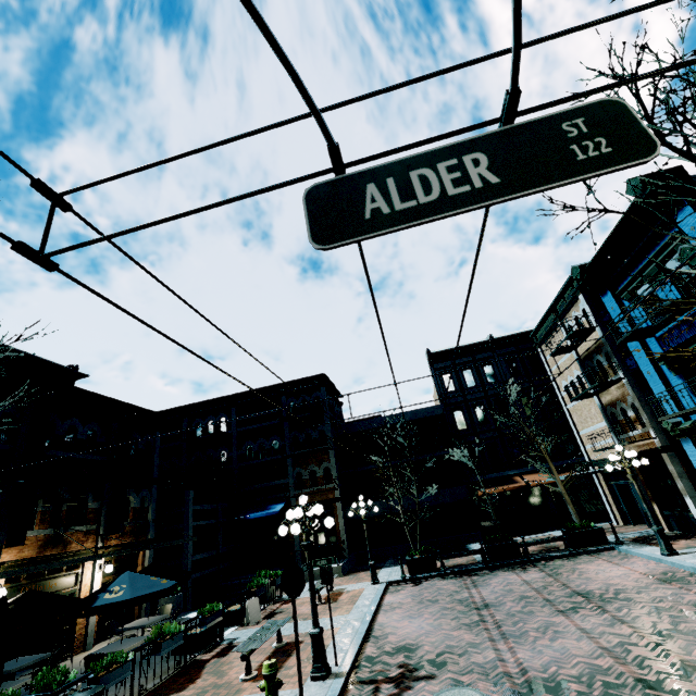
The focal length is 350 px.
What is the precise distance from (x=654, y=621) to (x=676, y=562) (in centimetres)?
477

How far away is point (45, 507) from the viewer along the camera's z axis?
42.5 ft

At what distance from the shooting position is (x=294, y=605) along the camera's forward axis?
20.8 ft

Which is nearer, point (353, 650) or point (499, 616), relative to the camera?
point (353, 650)

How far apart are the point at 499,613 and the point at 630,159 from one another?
39.4 feet

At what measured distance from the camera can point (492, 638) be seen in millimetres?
8289

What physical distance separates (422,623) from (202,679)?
5970 mm

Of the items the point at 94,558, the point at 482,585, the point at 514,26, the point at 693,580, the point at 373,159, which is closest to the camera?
the point at 514,26

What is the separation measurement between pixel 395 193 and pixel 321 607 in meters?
15.8

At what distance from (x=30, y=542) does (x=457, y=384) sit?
25170 mm

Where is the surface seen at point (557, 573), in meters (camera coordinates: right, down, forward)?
(7.58, 8.17, 12.60)

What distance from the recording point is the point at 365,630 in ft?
32.6

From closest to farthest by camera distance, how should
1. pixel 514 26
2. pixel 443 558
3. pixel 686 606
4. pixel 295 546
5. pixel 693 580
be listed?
pixel 514 26 → pixel 686 606 → pixel 693 580 → pixel 443 558 → pixel 295 546

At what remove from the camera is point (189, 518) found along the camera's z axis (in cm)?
1891

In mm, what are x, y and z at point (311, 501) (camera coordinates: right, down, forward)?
(-2387, 10080, 22797)

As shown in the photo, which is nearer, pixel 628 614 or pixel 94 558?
pixel 628 614

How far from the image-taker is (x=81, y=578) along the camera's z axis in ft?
45.1

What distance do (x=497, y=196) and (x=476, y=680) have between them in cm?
880

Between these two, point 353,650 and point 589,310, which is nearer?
point 353,650

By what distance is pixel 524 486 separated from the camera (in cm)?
2206

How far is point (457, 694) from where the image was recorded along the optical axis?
20.6ft

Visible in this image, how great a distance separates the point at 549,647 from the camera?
24.2 ft

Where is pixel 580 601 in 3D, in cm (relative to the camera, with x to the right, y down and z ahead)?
(639, 698, 957)
